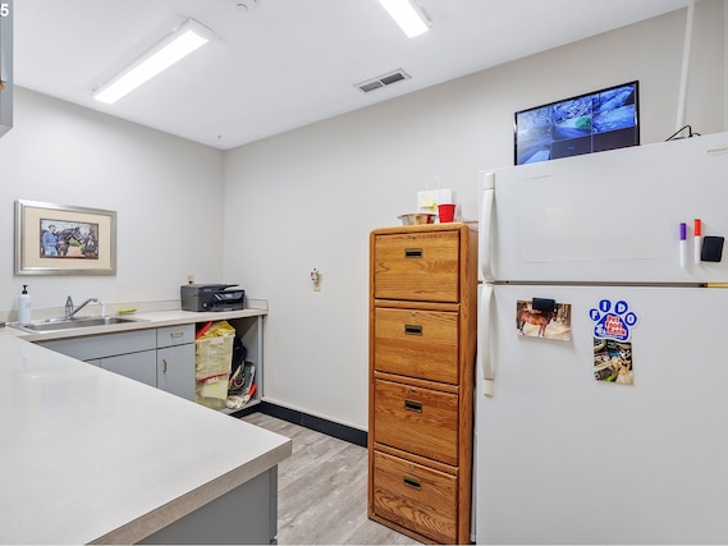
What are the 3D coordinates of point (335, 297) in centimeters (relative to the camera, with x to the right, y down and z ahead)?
(-23, 20, 300)

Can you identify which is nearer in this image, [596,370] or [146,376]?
[596,370]

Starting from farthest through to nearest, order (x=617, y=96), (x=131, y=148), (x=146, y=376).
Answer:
(x=131, y=148)
(x=146, y=376)
(x=617, y=96)

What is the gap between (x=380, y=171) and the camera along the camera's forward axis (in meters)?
2.78

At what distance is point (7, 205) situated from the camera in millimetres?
2528

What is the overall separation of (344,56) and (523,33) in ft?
3.26

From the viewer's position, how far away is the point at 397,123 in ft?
8.92

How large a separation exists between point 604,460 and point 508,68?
7.02 ft

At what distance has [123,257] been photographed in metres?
3.12

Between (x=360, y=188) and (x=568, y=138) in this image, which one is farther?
(x=360, y=188)

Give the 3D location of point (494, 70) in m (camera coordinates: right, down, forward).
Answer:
(0.81, -1.26, 2.32)

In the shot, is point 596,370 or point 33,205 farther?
point 33,205

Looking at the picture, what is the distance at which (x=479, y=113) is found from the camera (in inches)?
92.8

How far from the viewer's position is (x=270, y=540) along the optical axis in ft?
2.66

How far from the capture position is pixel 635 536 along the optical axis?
1354 millimetres

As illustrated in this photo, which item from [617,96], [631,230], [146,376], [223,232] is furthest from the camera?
[223,232]

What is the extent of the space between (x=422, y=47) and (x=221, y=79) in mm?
1322

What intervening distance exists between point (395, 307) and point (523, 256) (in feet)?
2.37

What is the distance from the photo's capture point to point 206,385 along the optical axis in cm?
309

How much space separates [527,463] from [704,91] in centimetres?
191

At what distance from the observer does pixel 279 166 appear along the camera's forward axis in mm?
3422

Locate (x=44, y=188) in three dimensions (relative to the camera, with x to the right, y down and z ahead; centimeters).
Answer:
(-235, -62, 269)

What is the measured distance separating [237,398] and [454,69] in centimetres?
315
